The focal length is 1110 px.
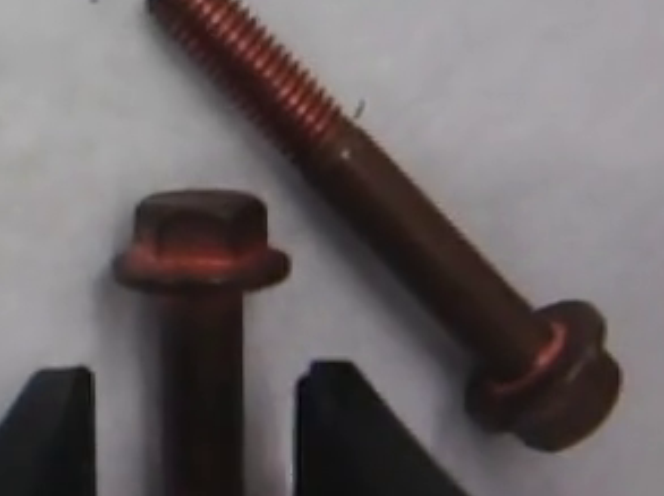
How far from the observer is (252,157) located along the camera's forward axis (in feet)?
0.466

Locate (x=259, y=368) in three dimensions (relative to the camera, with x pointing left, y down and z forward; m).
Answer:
(0.009, 0.015, 0.146)

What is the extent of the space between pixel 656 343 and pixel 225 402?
0.219 feet

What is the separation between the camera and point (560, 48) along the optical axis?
155 millimetres

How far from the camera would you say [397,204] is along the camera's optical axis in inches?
5.44

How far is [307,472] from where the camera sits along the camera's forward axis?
0.395 feet

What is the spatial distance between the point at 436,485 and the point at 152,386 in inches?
2.15

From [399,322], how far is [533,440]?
0.070 feet

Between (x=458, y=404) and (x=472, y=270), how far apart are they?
0.075 ft

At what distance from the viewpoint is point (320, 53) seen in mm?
143

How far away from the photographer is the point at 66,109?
0.435 ft

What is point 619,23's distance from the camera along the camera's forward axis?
0.518 feet

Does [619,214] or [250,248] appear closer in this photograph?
[250,248]

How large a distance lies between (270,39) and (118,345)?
0.042 metres

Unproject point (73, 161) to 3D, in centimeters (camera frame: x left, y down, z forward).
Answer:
(3.1, -1.0, 13.4)

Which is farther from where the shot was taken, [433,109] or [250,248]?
[433,109]

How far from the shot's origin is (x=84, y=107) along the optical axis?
0.437 ft

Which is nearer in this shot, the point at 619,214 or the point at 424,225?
the point at 424,225

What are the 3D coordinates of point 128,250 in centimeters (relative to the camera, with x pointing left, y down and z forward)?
(2.5, 0.0, 13.4)

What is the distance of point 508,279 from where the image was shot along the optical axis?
157 mm

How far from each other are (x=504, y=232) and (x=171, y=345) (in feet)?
0.167
